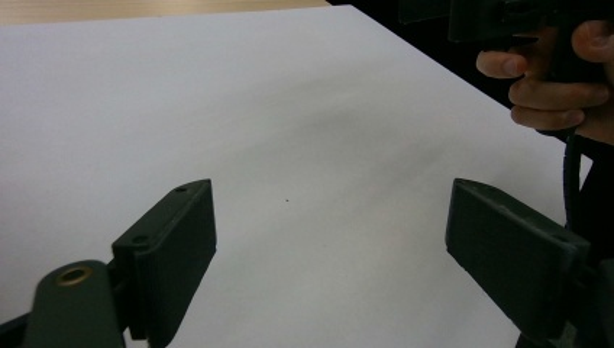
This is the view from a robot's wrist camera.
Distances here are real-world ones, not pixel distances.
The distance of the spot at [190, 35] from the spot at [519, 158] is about 47 cm.
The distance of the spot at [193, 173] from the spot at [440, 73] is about 49 cm.
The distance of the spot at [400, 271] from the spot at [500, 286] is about 18 cm.
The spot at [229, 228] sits 23 cm from the camera.
